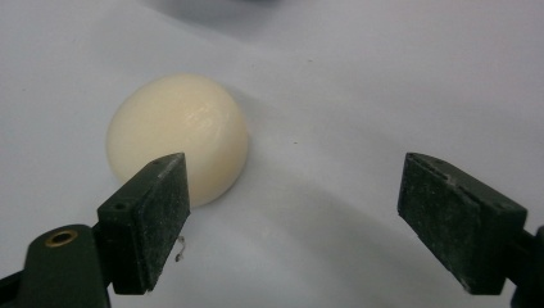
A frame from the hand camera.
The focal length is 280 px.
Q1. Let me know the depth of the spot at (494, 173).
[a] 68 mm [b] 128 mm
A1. [b]

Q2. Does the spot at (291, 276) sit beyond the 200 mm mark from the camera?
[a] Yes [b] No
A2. [b]

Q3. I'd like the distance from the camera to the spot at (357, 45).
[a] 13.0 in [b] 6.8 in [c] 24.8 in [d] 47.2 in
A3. [b]

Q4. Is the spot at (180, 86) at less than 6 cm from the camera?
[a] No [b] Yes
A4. [a]

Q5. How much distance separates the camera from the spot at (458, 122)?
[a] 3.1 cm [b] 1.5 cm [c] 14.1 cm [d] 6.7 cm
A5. [c]

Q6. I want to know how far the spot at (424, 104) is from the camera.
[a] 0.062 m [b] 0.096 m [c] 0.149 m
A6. [c]

